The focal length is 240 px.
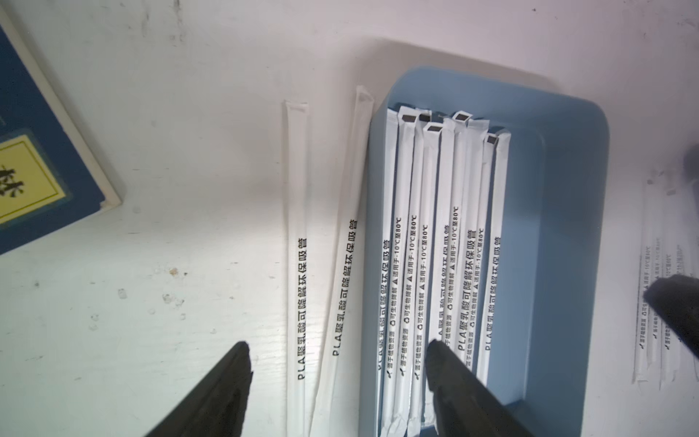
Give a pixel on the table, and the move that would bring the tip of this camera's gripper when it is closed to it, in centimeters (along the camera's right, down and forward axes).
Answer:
[170, 302], offset (-10.4, -0.2, 4.9)

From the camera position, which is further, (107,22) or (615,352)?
(615,352)

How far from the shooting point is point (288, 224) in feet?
0.53

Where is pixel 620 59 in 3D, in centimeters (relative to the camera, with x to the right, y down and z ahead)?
(27.3, -14.5, 24.2)

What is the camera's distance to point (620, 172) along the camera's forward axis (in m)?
0.25

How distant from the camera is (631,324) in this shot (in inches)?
10.82

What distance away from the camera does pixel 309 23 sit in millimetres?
156

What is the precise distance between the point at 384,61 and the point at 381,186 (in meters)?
0.08

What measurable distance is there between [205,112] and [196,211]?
0.179 ft

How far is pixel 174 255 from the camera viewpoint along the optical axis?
0.14m

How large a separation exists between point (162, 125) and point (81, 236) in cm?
7.0

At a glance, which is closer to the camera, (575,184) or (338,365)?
(338,365)

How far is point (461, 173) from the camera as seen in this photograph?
0.622 feet

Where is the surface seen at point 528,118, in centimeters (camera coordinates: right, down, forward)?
(14.6, -7.3, 19.5)

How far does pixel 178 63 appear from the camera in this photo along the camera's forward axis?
13.8 cm

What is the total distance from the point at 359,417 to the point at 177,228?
0.590 ft

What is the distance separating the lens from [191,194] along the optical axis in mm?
144

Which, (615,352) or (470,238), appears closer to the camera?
(470,238)
